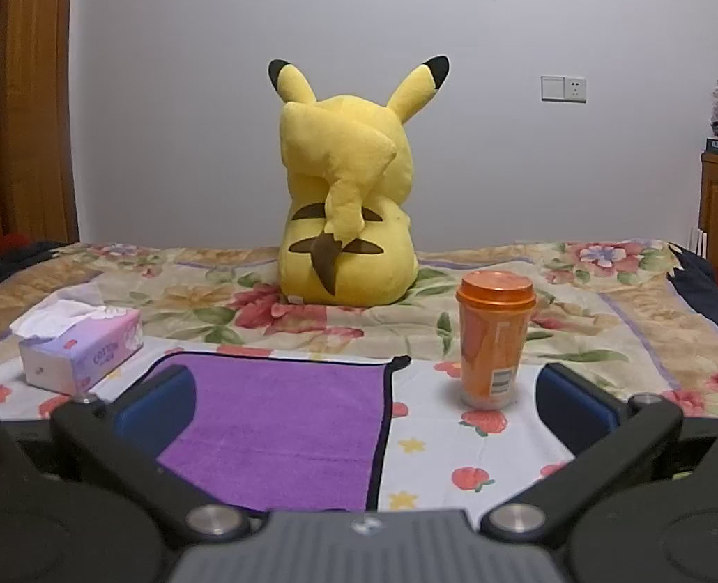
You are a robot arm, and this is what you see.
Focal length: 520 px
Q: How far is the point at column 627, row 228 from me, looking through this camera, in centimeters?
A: About 177.1 centimeters.
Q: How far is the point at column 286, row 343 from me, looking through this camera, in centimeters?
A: About 73.6 centimeters.
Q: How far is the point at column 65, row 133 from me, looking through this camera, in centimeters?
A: About 185.3 centimeters.
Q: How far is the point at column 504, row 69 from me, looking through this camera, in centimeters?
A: About 165.6 centimeters.
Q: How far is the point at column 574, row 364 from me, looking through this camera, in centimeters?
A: About 63.8 centimeters.
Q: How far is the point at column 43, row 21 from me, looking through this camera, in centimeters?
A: About 158.2 centimeters.
